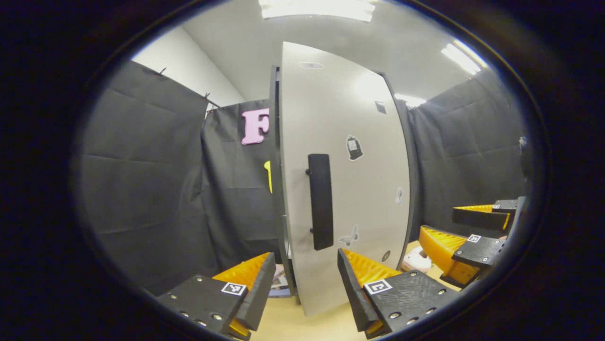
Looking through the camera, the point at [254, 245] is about 0.890 m away.
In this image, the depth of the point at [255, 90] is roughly 2.483 m.
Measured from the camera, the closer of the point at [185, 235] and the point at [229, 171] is the point at [185, 235].
